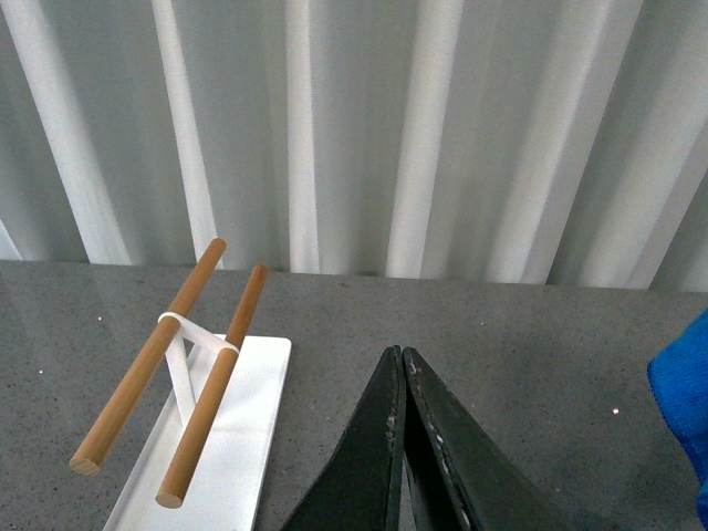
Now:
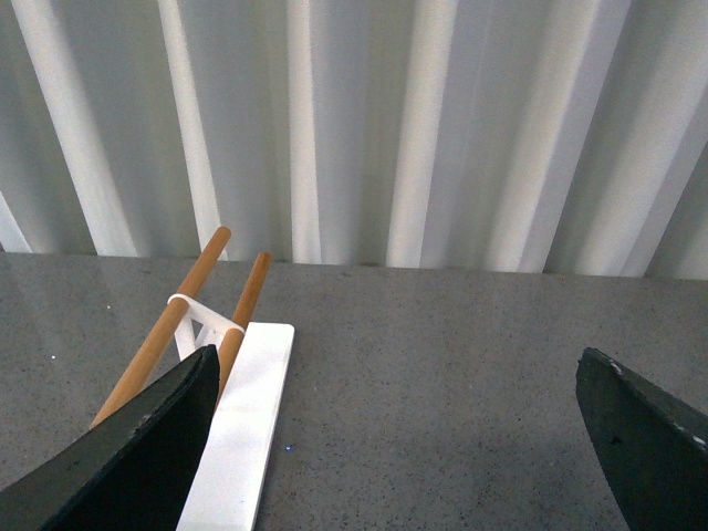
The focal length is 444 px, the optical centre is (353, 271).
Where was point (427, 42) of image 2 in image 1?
[430, 49]
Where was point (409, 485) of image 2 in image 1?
[410, 512]
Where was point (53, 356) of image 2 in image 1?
[41, 371]
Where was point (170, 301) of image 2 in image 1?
[161, 320]
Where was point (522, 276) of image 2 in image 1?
[525, 287]
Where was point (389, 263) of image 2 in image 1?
[389, 274]
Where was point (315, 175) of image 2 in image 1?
[314, 183]
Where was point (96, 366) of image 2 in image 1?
[85, 382]
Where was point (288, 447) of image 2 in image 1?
[283, 470]
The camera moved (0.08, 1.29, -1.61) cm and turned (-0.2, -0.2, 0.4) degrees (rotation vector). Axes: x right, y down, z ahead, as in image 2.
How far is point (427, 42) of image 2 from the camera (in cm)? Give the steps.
Match in image 1: (430, 49)
Lens distortion: small
Corrected for the turn = (430, 49) rotated by (0.2, 0.2, -0.4) degrees = (430, 46)
Shift in y = 46 − 42 = 4 px, too small to triangulate
Estimated depth ≈ 50.8 cm
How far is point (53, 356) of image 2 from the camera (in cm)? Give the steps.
Match in image 1: (41, 371)
Lens distortion: small
Corrected for the turn = (41, 371) rotated by (0.2, 0.2, -0.4) degrees = (44, 371)
Shift in y = 371 − 356 = 15 px
Pixels from centre = 371 − 271 = 100 px
Depth = (focal length × move down − pixels from centre × move ahead) / shift = (444 × 1.29 − 100 × (-1.61)) / 15 = (572.76 − (-161)) / 15 = 733.76 / 15 = 48.9 cm
